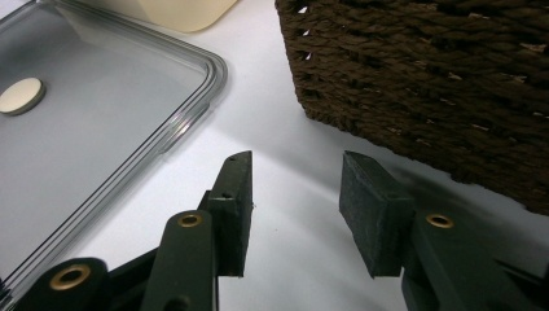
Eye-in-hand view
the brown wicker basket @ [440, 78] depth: 9.3 cm.
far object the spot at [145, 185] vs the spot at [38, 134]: The spot at [38, 134].
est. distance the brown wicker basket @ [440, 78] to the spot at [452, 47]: 1.2 cm.
